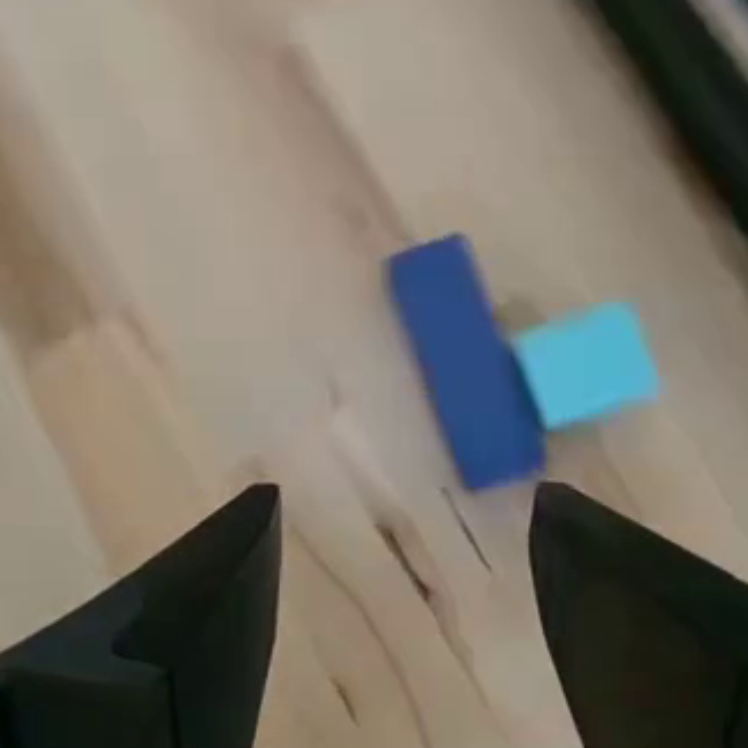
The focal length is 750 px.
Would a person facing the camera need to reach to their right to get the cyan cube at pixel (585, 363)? no
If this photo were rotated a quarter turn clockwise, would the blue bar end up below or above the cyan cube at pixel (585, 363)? above
